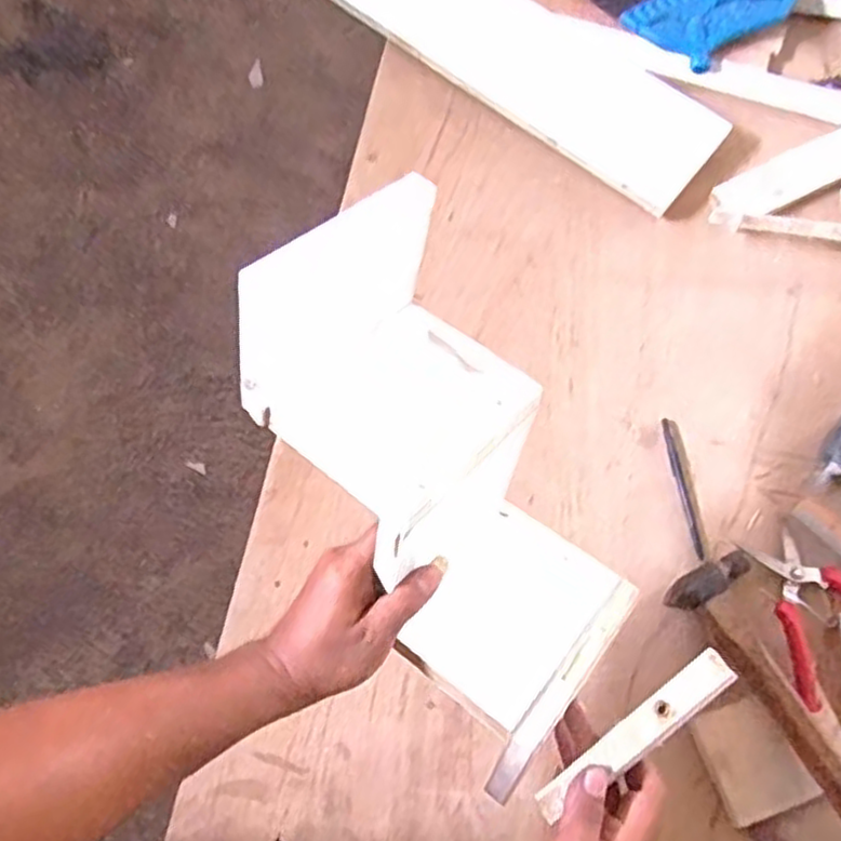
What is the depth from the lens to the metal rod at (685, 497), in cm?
77.0
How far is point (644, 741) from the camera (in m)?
0.447
